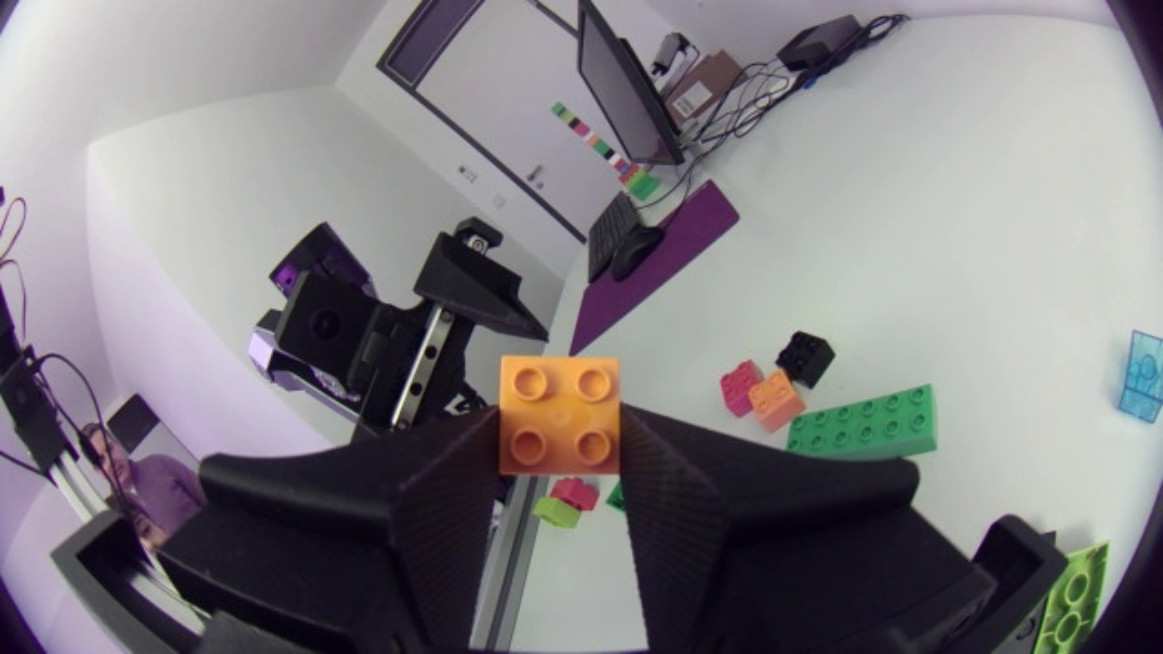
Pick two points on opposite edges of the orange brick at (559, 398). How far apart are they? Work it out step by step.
Physical size ≈ 3.2 cm
Edges: (559, 356), (559, 475)
Size in the image = 475 - 356 = 119 px
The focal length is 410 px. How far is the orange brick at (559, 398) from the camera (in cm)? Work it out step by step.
Distance = focal length · physical size / size in the image = 410 · 3.2 / 119 = 11.0 cm
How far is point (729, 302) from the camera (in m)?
0.41
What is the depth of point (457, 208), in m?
2.53
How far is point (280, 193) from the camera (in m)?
1.48
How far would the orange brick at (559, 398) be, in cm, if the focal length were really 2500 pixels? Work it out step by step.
Distance = focal length · physical size / size in the image = 2500 · 3.2 / 119 = 67.2 cm
